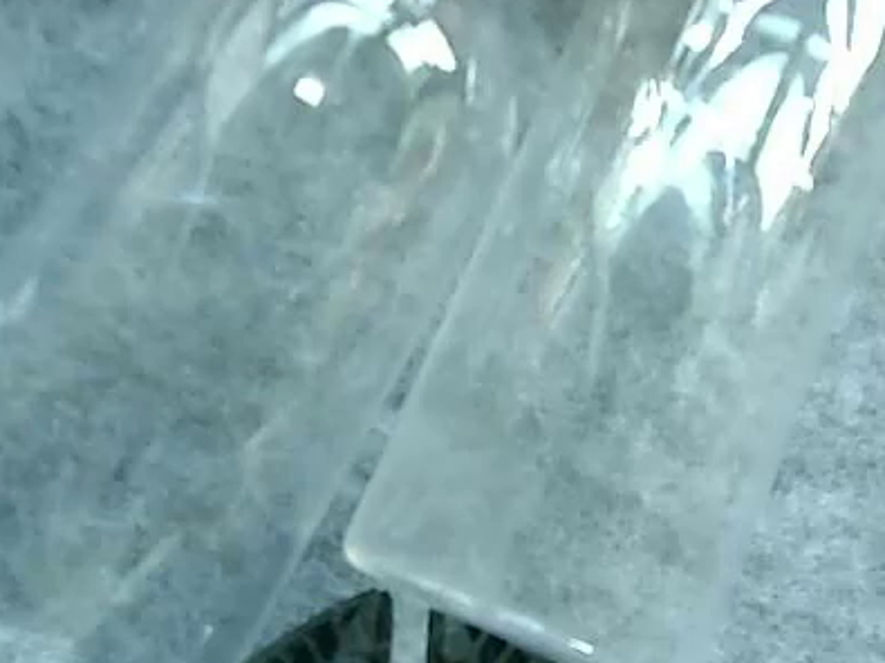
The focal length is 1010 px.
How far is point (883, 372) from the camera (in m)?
0.145
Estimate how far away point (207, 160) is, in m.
0.130
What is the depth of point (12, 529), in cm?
12.3
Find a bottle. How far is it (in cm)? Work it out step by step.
Position in the image: (572, 480)
Edges: (506, 185), (829, 324)
Apparent size = √((829 − 506)² + (324 − 185)²) = 352 px
Real size ≈ 5.0 cm
Depth = focal length × real size / apparent size = 1010 × 5.0 / 352 = 14.3 cm
